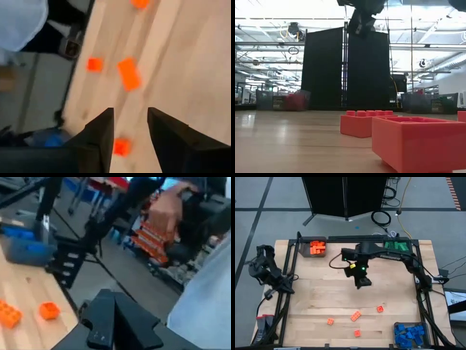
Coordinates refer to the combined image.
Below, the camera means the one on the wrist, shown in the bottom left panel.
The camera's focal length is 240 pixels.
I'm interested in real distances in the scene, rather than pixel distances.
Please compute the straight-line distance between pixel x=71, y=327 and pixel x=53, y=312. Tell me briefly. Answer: ~2.2 inches
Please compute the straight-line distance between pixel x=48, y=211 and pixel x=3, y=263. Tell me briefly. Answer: ~11.2 inches
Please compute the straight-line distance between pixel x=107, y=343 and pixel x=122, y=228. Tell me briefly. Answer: ~165.8 inches
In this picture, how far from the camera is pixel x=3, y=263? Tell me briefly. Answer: 25.1 inches, roughly.
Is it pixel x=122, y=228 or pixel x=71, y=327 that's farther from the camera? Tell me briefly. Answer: My answer is pixel x=122, y=228.
